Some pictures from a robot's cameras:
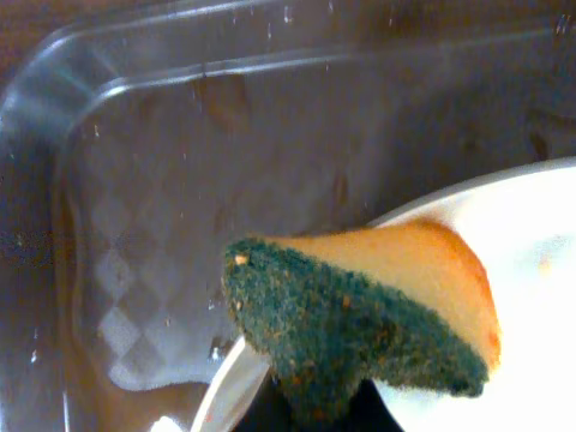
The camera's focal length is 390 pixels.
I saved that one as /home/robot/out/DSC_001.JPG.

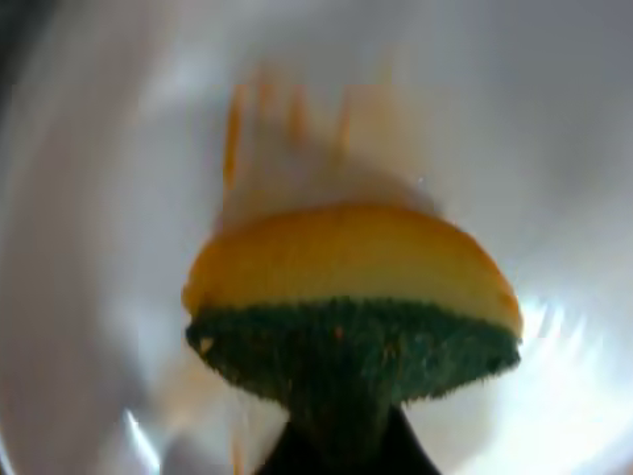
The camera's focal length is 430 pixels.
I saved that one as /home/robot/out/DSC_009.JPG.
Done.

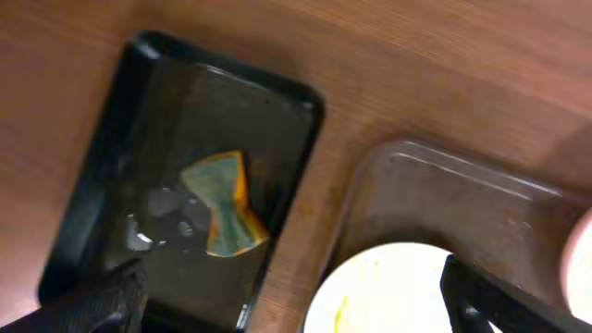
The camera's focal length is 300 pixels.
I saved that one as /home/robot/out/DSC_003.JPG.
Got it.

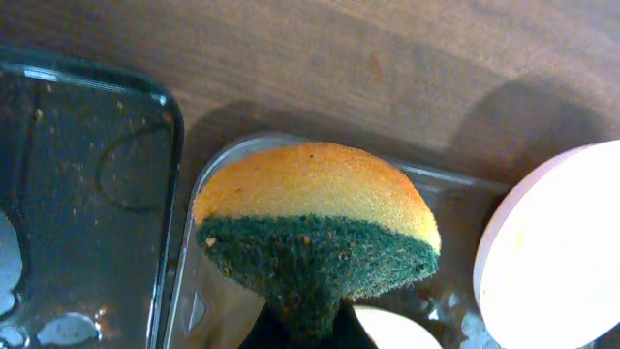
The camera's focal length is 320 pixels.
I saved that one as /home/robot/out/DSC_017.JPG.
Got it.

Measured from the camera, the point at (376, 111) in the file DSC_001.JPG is 8.8 cm away.
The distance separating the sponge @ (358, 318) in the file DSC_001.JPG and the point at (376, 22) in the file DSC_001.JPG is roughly 6.6 cm.
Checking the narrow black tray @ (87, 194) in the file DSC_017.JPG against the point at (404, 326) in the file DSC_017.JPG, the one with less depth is the narrow black tray @ (87, 194) in the file DSC_017.JPG.
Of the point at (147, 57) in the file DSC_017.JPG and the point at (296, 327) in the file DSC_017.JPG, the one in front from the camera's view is the point at (296, 327) in the file DSC_017.JPG.
